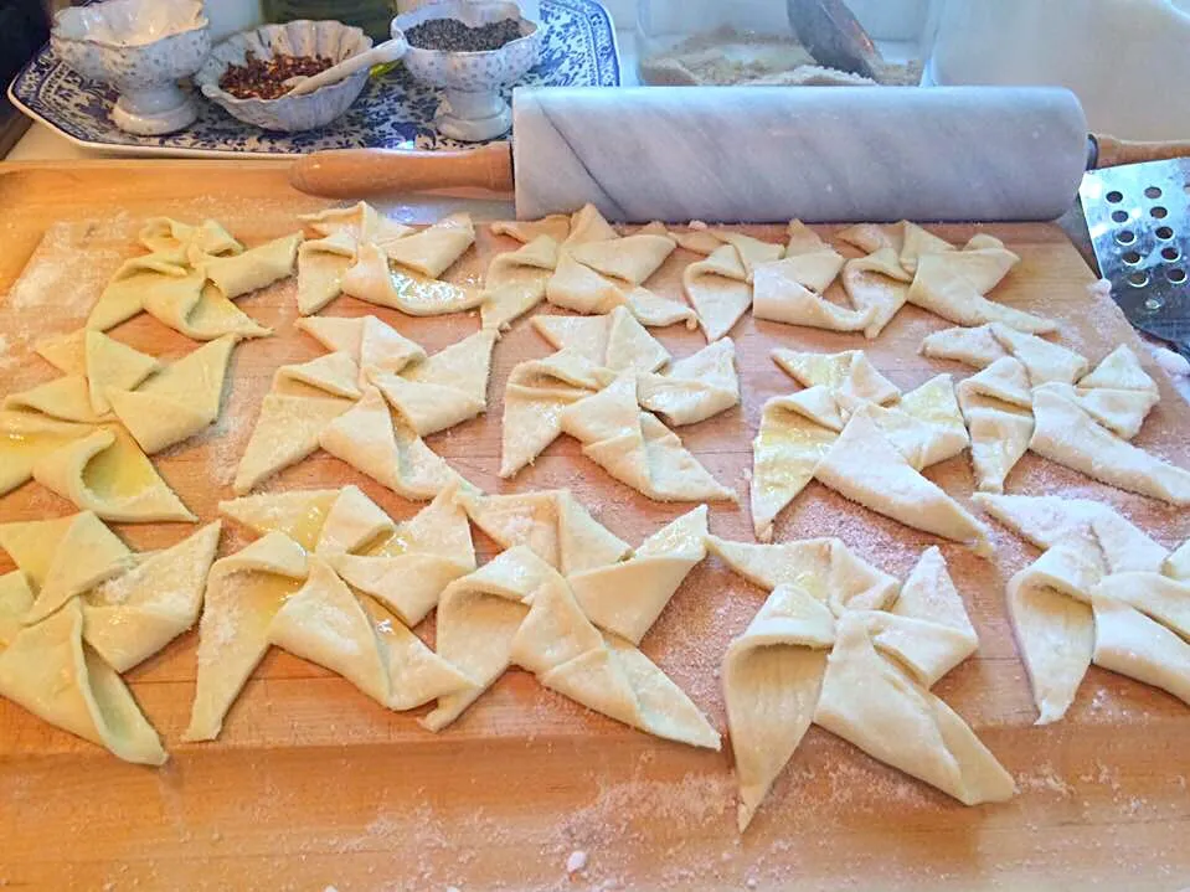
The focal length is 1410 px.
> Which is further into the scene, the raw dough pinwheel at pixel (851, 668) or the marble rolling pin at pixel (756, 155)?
the marble rolling pin
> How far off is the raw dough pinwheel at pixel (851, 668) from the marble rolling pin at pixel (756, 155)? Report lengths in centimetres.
25.2 cm
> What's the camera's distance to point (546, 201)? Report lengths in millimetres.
627 mm
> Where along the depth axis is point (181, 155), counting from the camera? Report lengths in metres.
0.676 m
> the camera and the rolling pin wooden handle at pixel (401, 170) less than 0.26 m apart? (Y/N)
N
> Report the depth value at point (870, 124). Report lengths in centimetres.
61.3 cm
